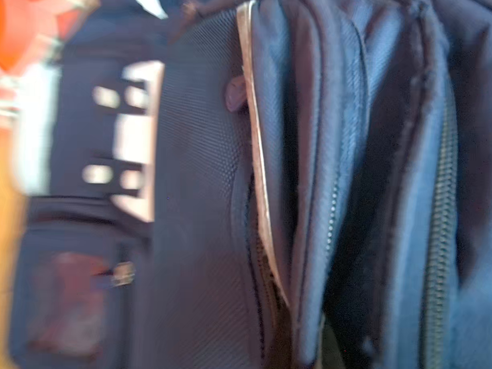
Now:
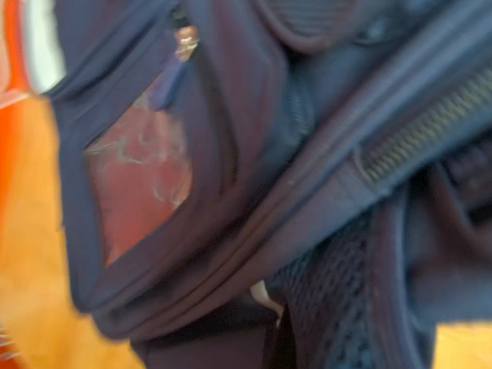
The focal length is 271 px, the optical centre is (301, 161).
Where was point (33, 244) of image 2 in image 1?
out of view
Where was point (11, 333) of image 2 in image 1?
out of view
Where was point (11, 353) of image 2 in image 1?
out of view
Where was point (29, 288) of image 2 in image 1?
out of view
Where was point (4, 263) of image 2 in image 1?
out of view
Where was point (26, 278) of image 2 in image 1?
out of view
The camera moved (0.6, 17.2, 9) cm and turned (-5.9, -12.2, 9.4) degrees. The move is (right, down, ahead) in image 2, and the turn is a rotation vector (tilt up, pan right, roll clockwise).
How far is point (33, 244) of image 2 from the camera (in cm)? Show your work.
In image 1: out of view, so can't triangulate
Depth ≈ 36.0 cm
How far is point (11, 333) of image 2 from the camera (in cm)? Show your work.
In image 1: out of view, so can't triangulate
Depth ≈ 39.3 cm
